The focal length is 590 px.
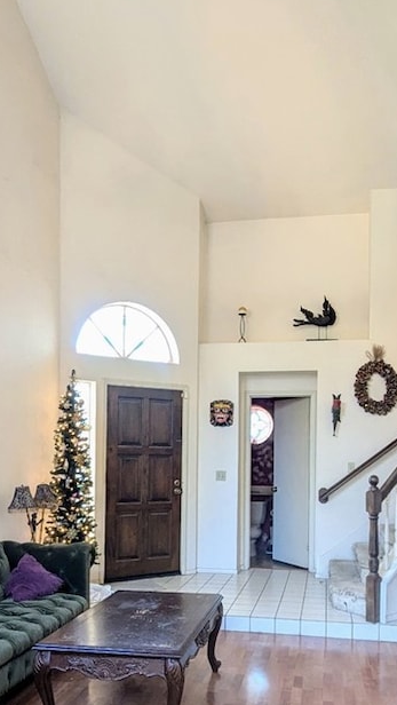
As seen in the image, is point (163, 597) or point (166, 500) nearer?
point (163, 597)

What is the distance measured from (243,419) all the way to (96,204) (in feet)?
9.38

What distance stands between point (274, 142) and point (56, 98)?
2266 mm

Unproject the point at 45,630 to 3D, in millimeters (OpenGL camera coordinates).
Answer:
(-1013, -1828, -3623)

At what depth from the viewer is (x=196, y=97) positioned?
20.4 ft

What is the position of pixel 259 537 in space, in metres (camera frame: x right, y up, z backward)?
(0.88, -2.68, -8.10)

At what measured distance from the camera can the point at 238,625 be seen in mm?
4656

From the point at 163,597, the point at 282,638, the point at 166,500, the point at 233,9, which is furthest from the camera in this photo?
the point at 166,500

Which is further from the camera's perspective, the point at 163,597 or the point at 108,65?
the point at 108,65

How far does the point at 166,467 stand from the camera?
6.54 metres

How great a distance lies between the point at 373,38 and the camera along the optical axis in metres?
5.34

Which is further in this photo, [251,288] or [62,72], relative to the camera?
[251,288]

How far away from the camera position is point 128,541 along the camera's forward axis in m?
6.13

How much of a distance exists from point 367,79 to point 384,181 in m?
1.31

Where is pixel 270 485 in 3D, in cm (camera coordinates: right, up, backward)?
(110, -206, -872)

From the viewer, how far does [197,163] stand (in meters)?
6.90

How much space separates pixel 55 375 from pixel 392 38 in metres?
4.23

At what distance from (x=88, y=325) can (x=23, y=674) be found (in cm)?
383

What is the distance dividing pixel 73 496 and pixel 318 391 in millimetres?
2939

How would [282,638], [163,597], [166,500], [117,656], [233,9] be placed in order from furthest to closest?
[166,500]
[233,9]
[282,638]
[163,597]
[117,656]

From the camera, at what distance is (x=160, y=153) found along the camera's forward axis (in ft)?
22.5

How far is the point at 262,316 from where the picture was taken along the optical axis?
7.44 m

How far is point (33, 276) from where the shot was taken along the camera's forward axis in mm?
5789
